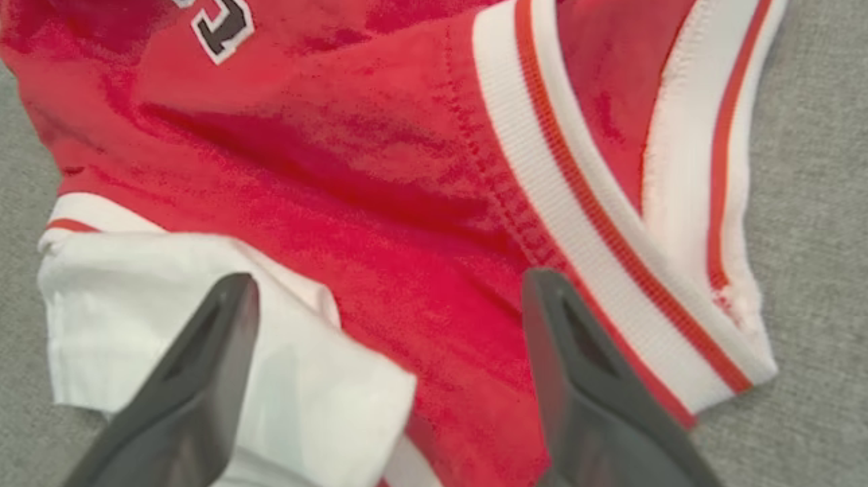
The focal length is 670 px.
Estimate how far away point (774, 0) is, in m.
0.163
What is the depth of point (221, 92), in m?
0.174
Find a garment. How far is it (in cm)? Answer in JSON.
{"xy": [386, 41], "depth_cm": 14.8}
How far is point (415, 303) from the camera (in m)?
0.148
